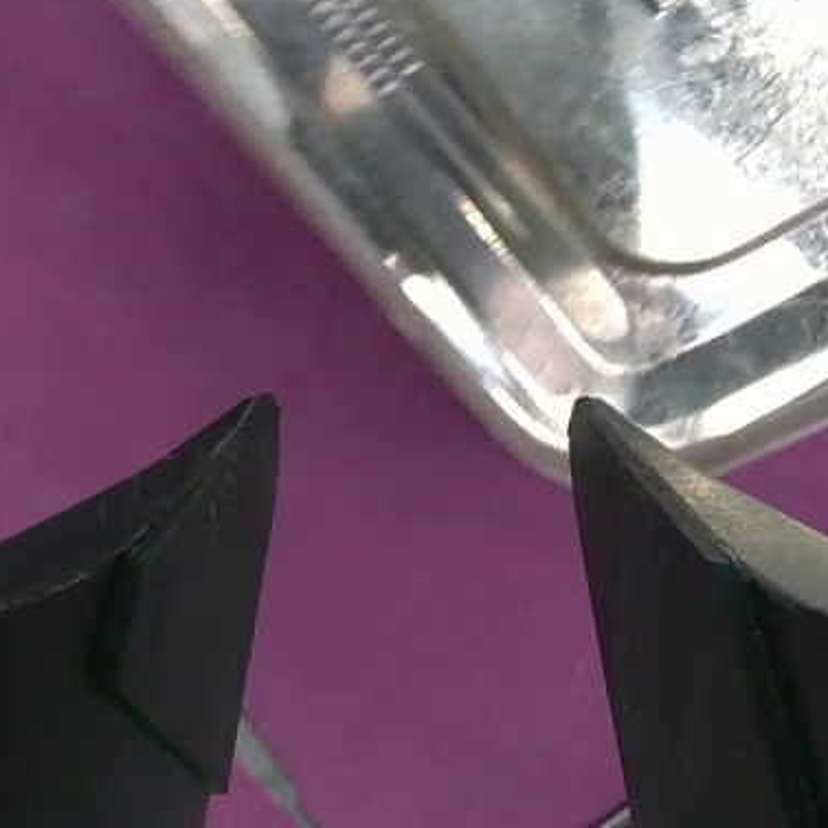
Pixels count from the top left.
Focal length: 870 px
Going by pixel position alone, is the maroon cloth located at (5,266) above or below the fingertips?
above

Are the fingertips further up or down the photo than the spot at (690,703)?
up

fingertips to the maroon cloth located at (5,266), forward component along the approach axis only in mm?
45 mm

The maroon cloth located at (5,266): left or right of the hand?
left

